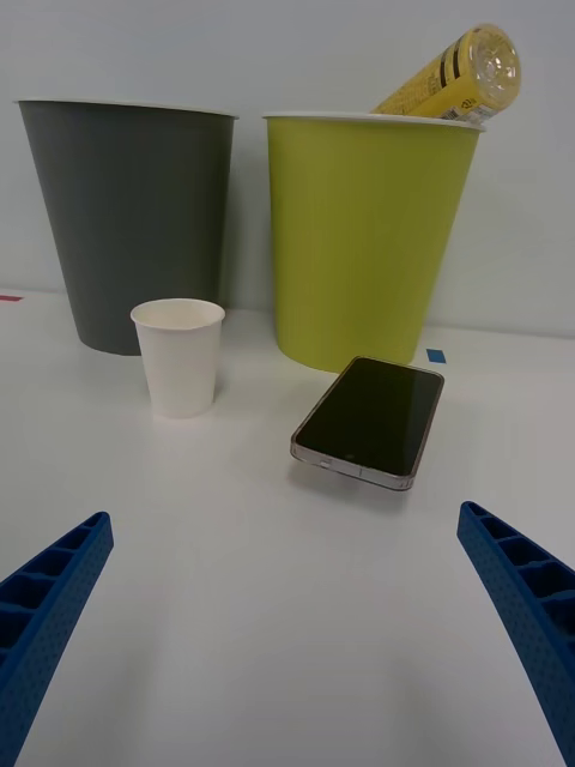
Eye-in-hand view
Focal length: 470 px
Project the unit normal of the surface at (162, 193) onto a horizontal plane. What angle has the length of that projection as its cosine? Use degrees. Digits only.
11
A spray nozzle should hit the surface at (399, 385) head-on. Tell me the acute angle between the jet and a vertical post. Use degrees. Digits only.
1
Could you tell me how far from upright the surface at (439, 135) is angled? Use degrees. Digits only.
10
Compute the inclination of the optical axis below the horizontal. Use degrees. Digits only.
27
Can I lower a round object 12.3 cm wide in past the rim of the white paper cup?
no
